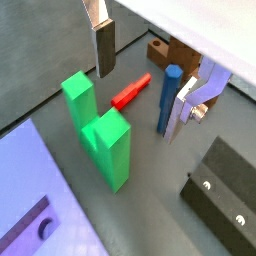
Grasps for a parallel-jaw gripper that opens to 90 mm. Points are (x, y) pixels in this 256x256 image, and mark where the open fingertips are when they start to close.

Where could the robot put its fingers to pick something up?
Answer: [[72, 131], [107, 106]]

